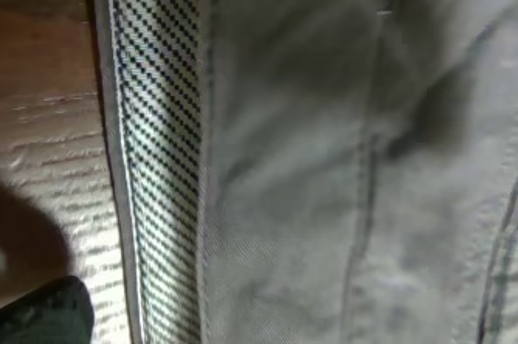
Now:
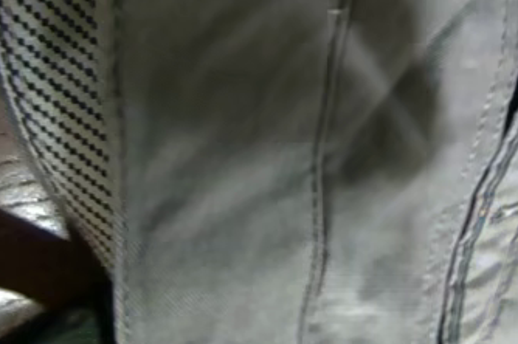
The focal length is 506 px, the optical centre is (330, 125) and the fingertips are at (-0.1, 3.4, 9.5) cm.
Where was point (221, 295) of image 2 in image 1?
[280, 244]
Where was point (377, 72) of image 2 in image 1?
[419, 67]
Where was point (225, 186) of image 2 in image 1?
[288, 153]
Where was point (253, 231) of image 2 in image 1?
[309, 194]
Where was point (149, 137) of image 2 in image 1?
[232, 107]
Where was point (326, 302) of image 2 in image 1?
[369, 267]
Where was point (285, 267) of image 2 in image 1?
[334, 229]
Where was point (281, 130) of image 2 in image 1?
[335, 111]
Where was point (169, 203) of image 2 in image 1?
[243, 162]
